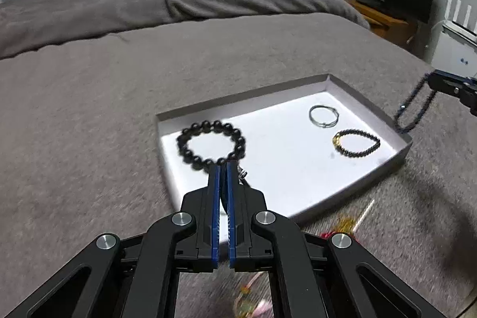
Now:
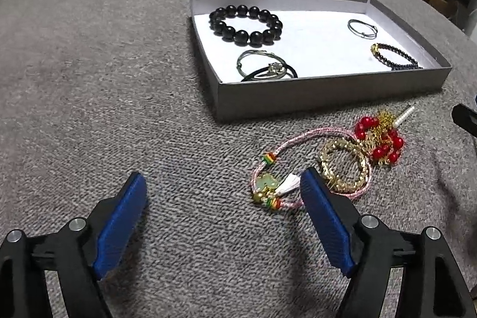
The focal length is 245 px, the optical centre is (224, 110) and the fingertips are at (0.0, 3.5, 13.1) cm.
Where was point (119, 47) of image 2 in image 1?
[100, 183]
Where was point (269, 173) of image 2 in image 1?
[246, 300]
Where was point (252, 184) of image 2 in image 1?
[234, 311]
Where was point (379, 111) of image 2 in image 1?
[339, 219]
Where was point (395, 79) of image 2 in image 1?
[352, 189]
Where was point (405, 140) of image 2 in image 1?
[365, 238]
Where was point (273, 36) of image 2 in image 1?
[237, 157]
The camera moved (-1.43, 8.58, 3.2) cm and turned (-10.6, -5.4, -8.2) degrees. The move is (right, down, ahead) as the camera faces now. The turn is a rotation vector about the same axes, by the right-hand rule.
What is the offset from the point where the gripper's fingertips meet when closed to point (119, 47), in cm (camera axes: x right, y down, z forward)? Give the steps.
In image 1: (100, 183)
Lens distortion: too large to triangulate
Estimated depth ≈ 24.7 cm
Right of the camera ≈ -11.6 cm
Down from the camera ≈ -7.0 cm
From the fingertips = (right, down, depth) - fingertips = (-11.6, -7.0, 24.7) - (0.0, 3.5, 13.1) = (-11.6, -10.5, 11.6) cm
Between the fingers? no
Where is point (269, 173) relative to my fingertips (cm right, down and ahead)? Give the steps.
In image 1: (246, 300)
Lens distortion: too large to triangulate
Estimated depth ≈ 14.6 cm
Right of the camera ≈ 2.8 cm
Down from the camera ≈ 3.9 cm
From the fingertips = (right, down, depth) - fingertips = (2.8, 3.9, 14.6) - (0.0, 3.5, 13.1) = (2.8, 0.4, 1.5) cm
Between the fingers? maybe
